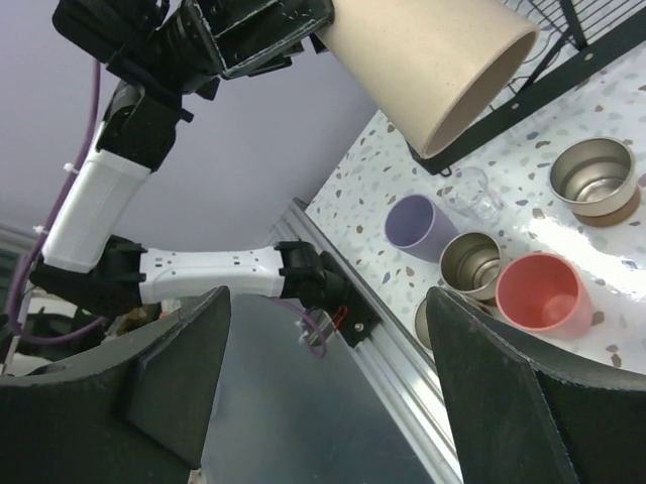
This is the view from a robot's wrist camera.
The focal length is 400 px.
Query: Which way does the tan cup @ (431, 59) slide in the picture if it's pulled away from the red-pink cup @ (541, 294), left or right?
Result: Left
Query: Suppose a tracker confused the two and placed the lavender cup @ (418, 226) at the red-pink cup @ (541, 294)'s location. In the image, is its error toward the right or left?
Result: Right
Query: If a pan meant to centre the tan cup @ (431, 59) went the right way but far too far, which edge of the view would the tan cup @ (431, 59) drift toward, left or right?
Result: Left
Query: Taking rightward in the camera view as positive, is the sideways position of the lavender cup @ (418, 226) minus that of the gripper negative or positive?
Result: Positive
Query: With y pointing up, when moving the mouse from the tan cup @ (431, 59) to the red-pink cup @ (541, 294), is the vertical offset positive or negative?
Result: Negative
